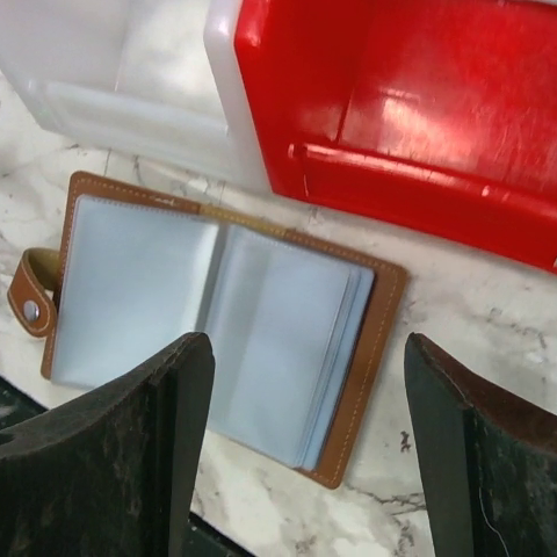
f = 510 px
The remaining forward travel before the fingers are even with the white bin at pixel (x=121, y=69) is 16.0 cm.
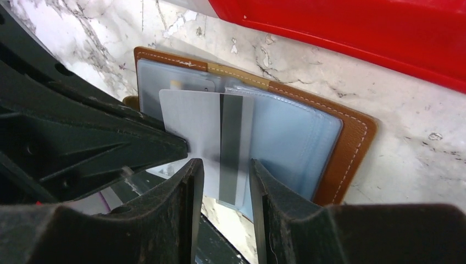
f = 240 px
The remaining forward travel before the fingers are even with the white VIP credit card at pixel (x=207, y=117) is 1.7 cm.
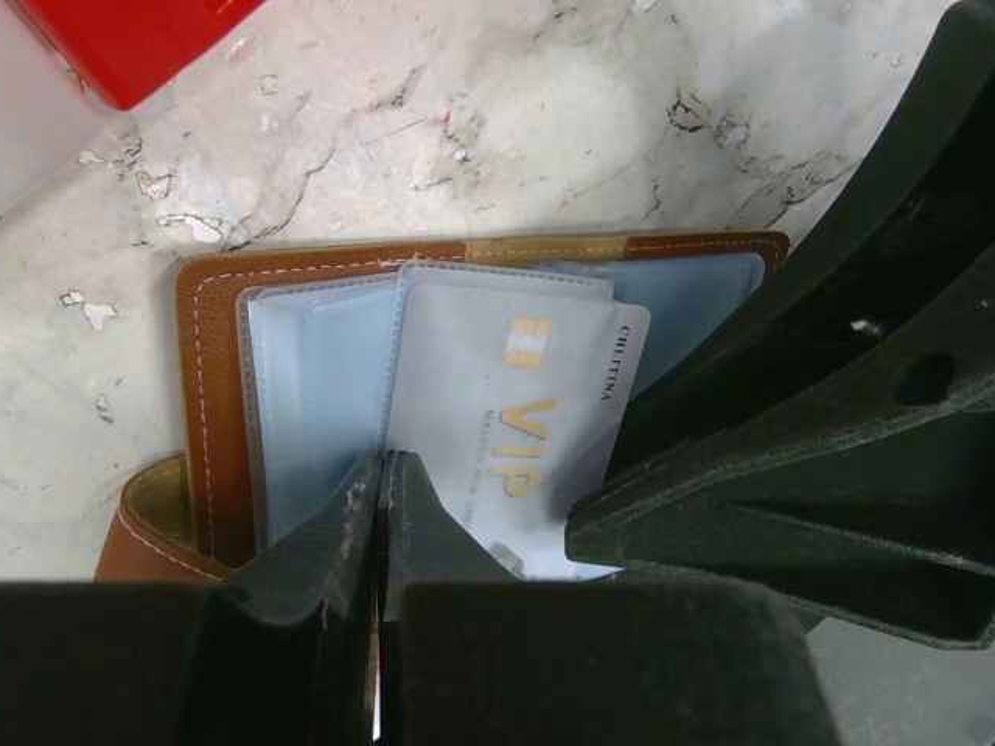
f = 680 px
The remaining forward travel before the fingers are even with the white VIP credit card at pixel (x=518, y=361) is 1.5 cm.
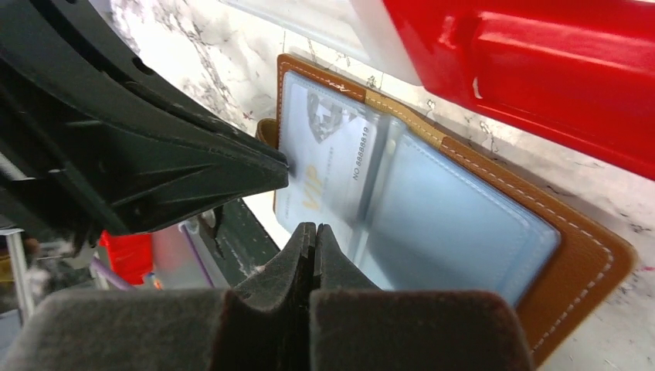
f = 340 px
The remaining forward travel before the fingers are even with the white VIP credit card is 3.5 cm.
